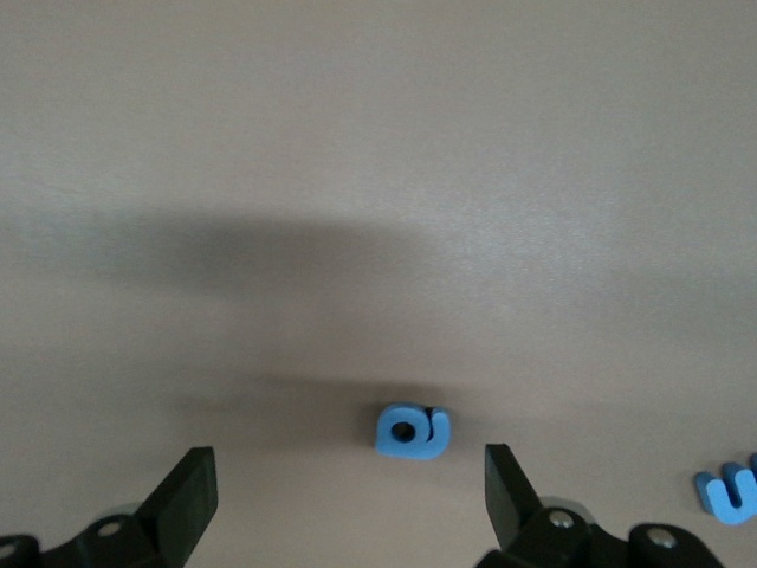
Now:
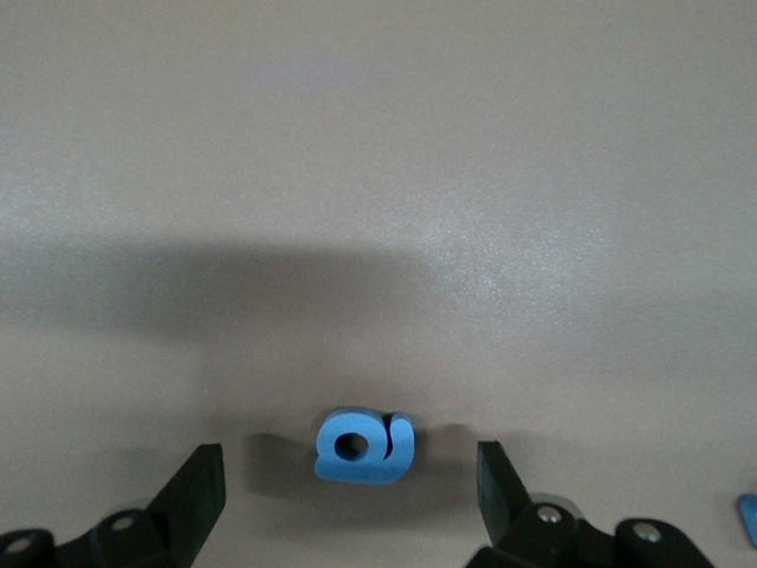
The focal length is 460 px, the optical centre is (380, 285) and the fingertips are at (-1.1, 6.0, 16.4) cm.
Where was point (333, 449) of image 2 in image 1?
[389, 434]
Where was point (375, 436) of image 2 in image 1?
[421, 424]
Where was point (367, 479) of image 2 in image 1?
[414, 456]
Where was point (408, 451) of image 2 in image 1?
[445, 436]
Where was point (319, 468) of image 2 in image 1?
[379, 447]
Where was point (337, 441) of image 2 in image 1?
[392, 428]
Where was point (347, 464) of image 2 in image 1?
[399, 445]
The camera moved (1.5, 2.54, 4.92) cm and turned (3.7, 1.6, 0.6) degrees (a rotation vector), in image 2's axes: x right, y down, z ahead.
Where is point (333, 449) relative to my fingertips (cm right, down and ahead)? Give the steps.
Match in image 1: (389, 434)
Lens distortion: small
Without the rotation = (389, 434) rotated by (-3.7, -1.6, -0.6) degrees = (378, 467)
Parallax in x = 378 - 333 = 45 px
Pixels from centre = 378 - 380 = -2 px
Depth = (focal length * move right - pixels from centre * move ahead) / parallax = (460 * 1.5 - (-2) * 4.92) / 45 = (690 - (-9.84)) / 45 = 699.84 / 45 = 15.6 cm
Right of the camera = (x - centre x) * depth / focal length = (333 - 380) * 15.6 / 460 = -1.6 cm
Down from the camera = (y - centre y) * depth / focal length = (449 - 285) * 15.6 / 460 = 5.6 cm
Offset = (right, down, depth) - fingertips = (-1.6, 5.6, 15.6) - (-1.1, 6.0, 16.4) = (-0.5, -0.4, -0.8) cm
Between the fingers? yes
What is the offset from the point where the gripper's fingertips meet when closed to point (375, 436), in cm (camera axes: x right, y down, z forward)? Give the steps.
Match in image 1: (421, 424)
Lens distortion: small
Without the rotation = (421, 424) rotated by (-3.7, -1.6, -0.6) degrees = (410, 456)
Parallax in x = 410 - 375 = 35 px
Pixels from centre = 410 - 380 = 30 px
Depth = (focal length * move right - pixels from centre * move ahead) / parallax = (460 * 1.5 - 30 * 4.92) / 35 = (690 - 147.6) / 35 = 542.4 / 35 = 15.5 cm
Right of the camera = (x - centre x) * depth / focal length = (375 - 380) * 15.5 / 460 = -0.2 cm
Down from the camera = (y - centre y) * depth / focal length = (436 - 285) * 15.5 / 460 = 5.1 cm
Offset = (right, down, depth) - fingertips = (-0.2, 5.1, 15.5) - (-1.1, 6.0, 16.4) = (0.9, -0.9, -0.9) cm
Between the fingers? yes
